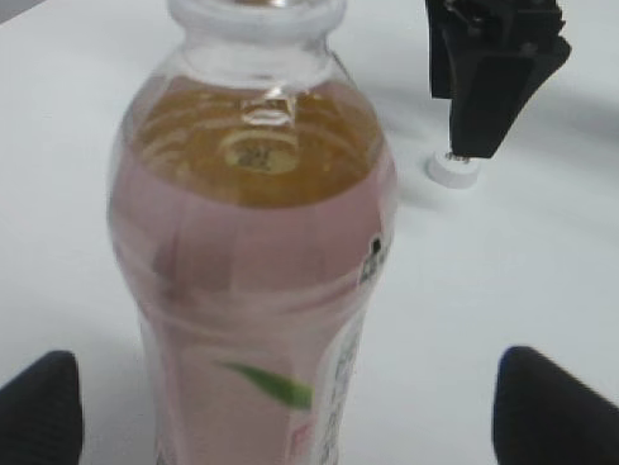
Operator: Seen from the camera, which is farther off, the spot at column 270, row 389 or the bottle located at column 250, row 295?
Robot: spot at column 270, row 389
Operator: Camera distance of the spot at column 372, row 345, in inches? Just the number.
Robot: 11.7
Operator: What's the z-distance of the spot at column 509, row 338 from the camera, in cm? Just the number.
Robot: 30.8
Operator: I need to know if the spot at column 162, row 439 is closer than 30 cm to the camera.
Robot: Yes.
